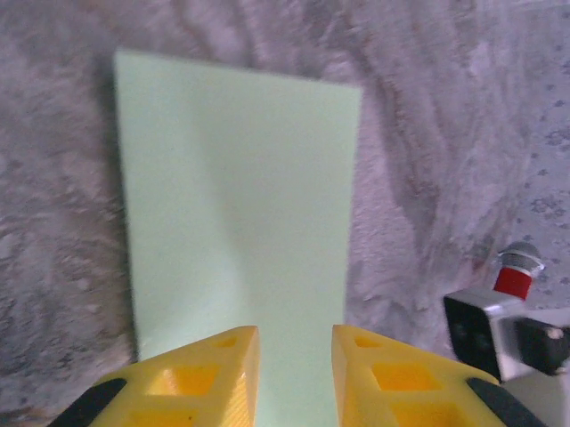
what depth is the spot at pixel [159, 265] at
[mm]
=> About 96 mm
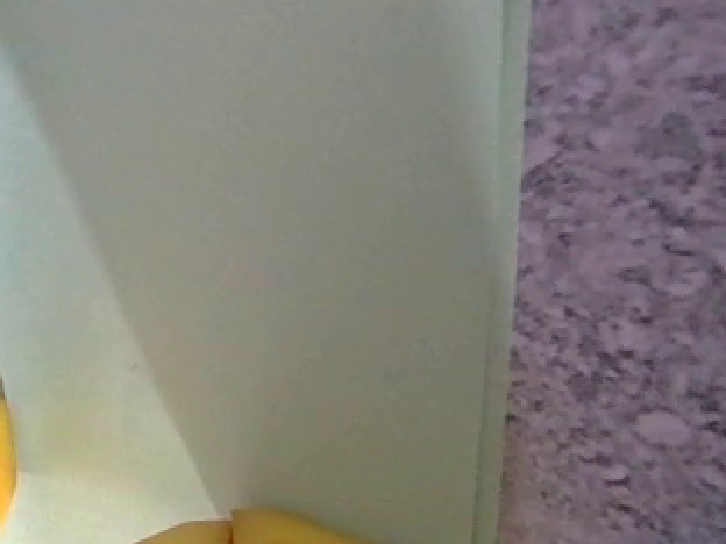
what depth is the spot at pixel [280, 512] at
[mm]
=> About 91 mm
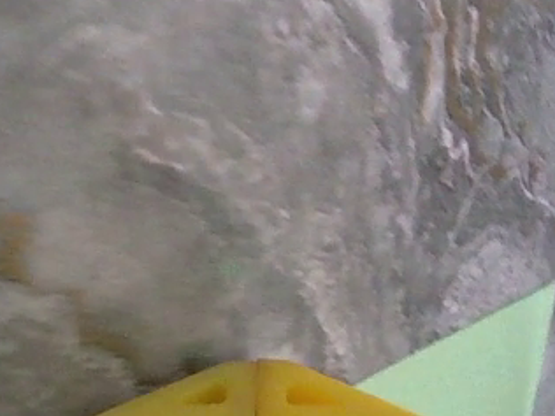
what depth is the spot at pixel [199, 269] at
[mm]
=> About 85 mm
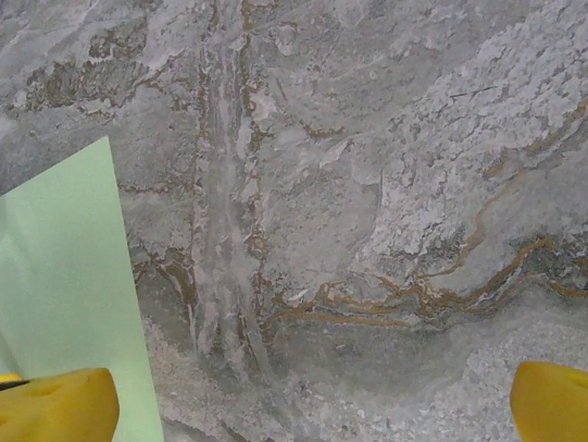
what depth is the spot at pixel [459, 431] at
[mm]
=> About 140 mm
